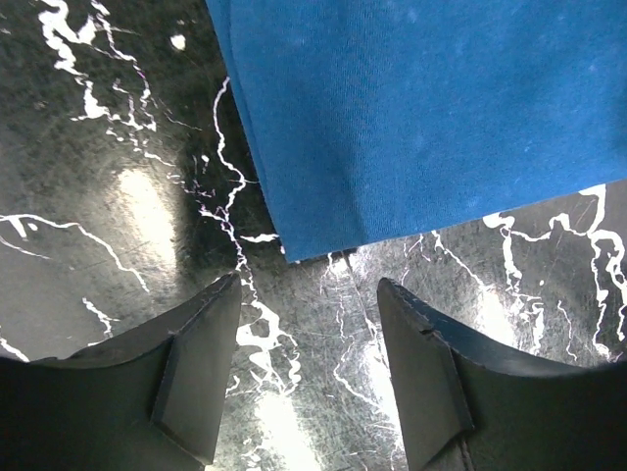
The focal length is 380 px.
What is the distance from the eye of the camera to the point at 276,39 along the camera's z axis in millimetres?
128

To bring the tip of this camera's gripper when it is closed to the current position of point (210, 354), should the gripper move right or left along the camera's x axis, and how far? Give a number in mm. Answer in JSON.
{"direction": "left", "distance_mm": 27}

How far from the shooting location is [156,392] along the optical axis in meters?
0.072

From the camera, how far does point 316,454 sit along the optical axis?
0.208 metres

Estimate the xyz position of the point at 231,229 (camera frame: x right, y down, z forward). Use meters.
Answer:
(-0.034, -0.004, 0.155)

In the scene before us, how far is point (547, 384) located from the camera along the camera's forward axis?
0.044 meters

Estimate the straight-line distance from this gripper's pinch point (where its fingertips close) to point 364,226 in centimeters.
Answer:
3.4

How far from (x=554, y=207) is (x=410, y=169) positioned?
8.5cm

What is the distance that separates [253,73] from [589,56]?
125mm

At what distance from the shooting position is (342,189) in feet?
0.495

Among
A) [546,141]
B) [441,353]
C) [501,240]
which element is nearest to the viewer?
[441,353]

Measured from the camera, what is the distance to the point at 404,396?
0.112m

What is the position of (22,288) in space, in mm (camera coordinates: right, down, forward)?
(-114, 19, 147)

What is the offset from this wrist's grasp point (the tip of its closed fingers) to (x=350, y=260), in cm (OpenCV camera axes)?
(1.8, -1.0, 2.1)

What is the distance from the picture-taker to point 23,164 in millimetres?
132

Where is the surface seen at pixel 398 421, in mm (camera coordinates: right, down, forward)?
(46, 101, 211)

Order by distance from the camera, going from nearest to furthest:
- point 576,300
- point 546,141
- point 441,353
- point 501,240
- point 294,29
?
point 441,353
point 294,29
point 546,141
point 501,240
point 576,300

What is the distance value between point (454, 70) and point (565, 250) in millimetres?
116

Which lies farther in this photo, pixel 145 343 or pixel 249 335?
pixel 249 335

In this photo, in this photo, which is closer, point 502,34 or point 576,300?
point 502,34

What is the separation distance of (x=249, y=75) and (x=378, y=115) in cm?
4.9

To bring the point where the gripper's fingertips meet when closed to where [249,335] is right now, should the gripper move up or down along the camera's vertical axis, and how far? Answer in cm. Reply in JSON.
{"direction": "down", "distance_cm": 2.4}

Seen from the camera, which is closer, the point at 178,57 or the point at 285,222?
the point at 178,57

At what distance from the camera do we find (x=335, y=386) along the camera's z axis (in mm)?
194

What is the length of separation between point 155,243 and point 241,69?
7.4cm

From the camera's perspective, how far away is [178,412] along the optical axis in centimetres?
8.3

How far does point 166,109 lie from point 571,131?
157 mm
